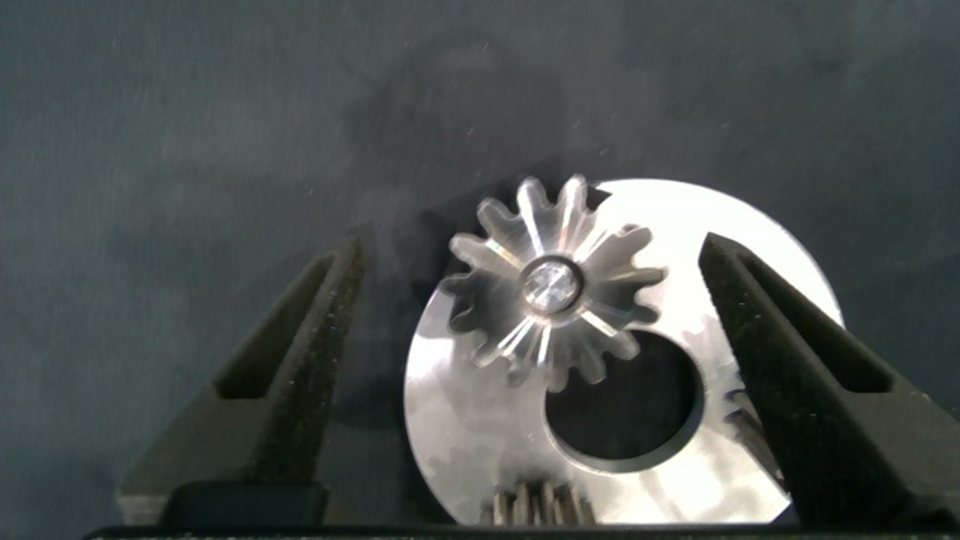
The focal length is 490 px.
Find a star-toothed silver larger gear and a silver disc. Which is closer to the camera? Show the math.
Star-toothed silver larger gear: pixel (551, 284), depth: about 11.6 cm
Silver disc: pixel (488, 447), depth: about 15.5 cm
Compare the depths: 11.6 < 15.5
Closer to the camera: star-toothed silver larger gear
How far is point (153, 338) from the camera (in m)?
0.156
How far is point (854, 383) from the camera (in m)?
0.083
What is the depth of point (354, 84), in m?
0.135
